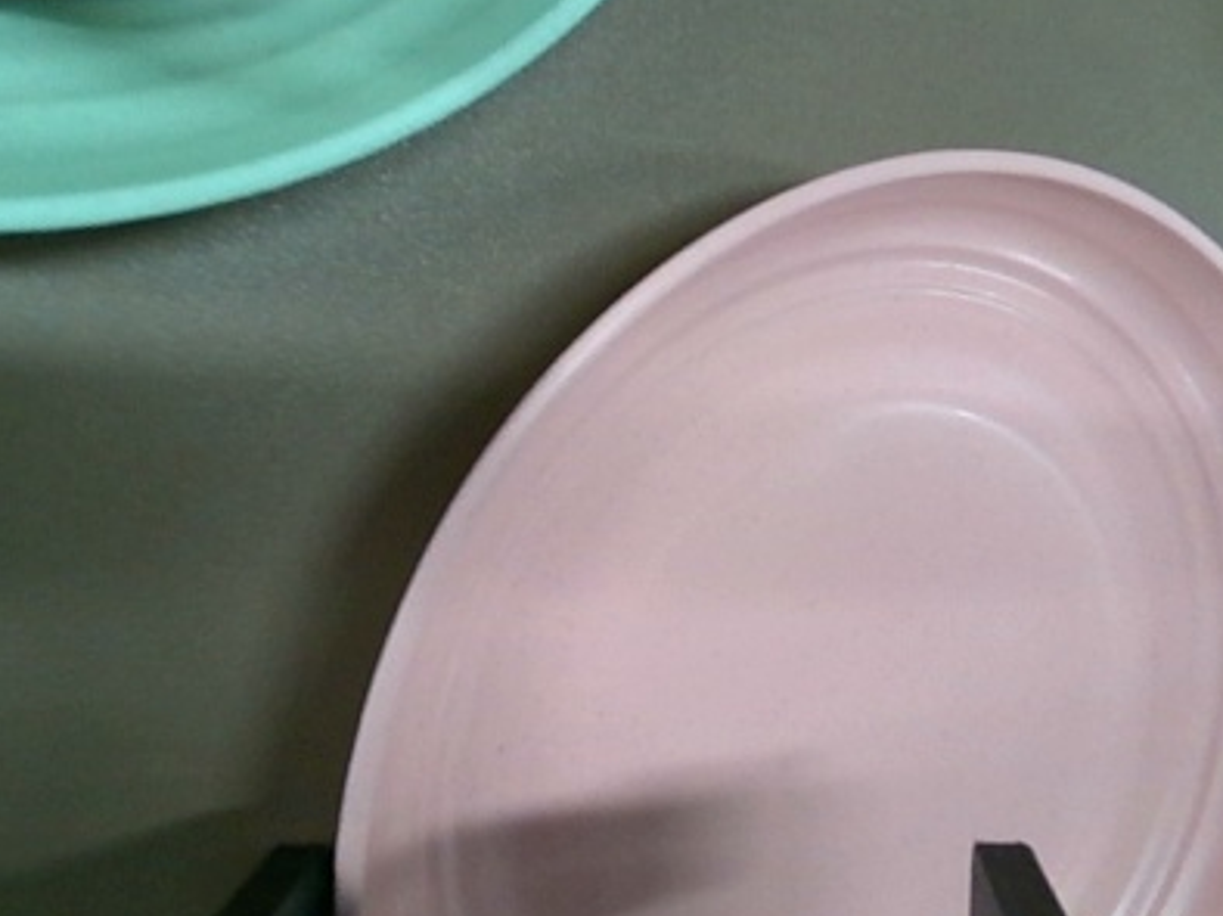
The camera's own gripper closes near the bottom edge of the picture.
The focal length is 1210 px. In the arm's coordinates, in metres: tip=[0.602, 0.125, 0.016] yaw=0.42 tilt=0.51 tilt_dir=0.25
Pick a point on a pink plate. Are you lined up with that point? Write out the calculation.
Pink plate: at (904, 569)
Where the gripper would land: (594, 816)
Offset right in the picture: about 0.060 m
Offset up in the picture: about 0.029 m
Picture right, in the arm's axes = (cos(yaw), sin(yaw)) = (cos(0.42), sin(0.42)) = (0.913, 0.408)
Picture up, in the arm's axes = (-sin(yaw), cos(yaw)) = (-0.408, 0.913)
Move = offset right * picture right + offset up * picture up = 0.060 * (0.913, 0.408) + 0.029 * (-0.408, 0.913) = (0.043, 0.051) m
Goal = tip + move = (0.602, 0.125) + (0.043, 0.051) = (0.645, 0.176) m
Distance to move = sqrt(0.043^2 + 0.051^2) = 0.067 m
Lined up (within 0.02 m)? 0.067 >= 0.02, so no
